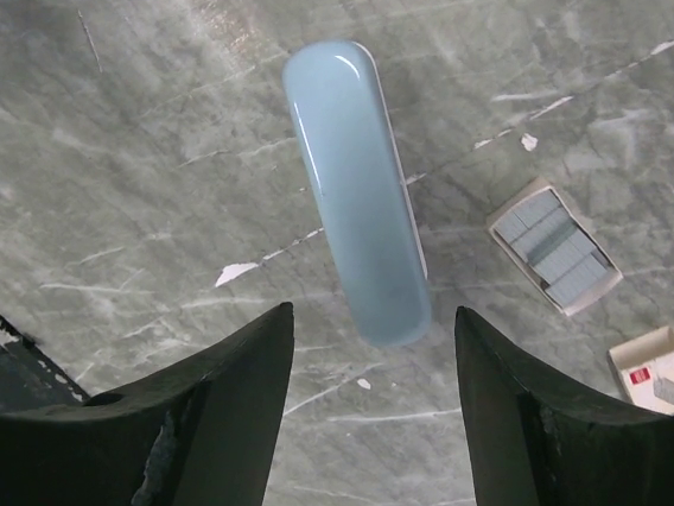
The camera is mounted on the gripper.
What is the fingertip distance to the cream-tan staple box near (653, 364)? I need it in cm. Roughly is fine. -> Straight-line range from the fingertips to the cream-tan staple box near (653, 364): 15 centimeters.
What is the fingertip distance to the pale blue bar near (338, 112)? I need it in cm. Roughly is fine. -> Straight-line range from the fingertips to the pale blue bar near (338, 112): 6 centimeters.
